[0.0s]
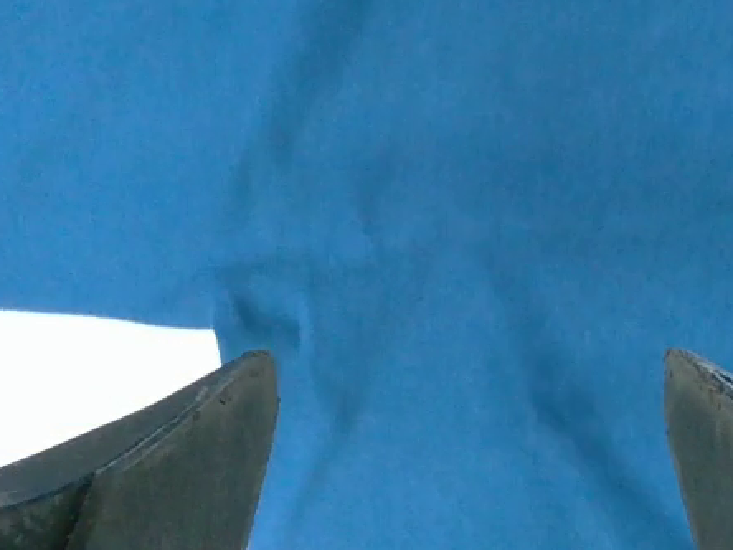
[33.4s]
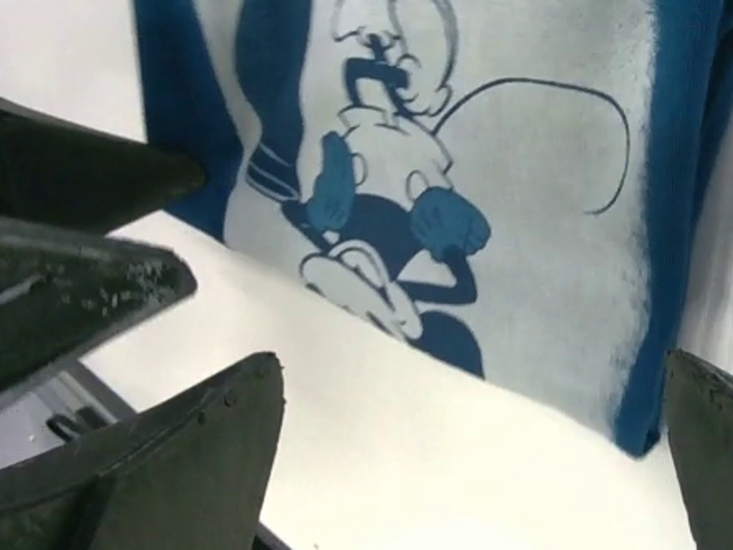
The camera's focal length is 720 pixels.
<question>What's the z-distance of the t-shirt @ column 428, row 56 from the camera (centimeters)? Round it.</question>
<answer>about 19 cm</answer>
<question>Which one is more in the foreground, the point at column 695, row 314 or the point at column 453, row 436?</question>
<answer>the point at column 695, row 314</answer>
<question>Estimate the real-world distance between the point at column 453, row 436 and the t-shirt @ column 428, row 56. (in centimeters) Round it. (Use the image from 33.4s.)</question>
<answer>about 13 cm</answer>
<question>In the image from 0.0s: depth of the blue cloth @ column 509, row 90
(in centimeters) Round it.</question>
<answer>about 21 cm</answer>
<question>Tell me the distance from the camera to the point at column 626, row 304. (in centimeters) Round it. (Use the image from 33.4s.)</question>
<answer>about 17 cm</answer>
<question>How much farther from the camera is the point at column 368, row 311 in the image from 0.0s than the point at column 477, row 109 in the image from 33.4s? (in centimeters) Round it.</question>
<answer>6 cm</answer>
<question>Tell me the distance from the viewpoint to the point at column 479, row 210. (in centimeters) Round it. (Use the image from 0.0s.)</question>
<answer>about 22 cm</answer>
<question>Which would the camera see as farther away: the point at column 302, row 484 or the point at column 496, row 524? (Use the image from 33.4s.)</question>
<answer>the point at column 302, row 484</answer>
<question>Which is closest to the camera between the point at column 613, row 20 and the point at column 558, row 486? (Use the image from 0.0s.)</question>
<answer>the point at column 613, row 20</answer>
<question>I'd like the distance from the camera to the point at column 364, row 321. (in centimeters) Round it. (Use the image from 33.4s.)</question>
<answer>about 27 cm</answer>
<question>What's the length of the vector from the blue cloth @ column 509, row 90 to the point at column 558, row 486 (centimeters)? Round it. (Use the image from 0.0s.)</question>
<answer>about 14 cm</answer>
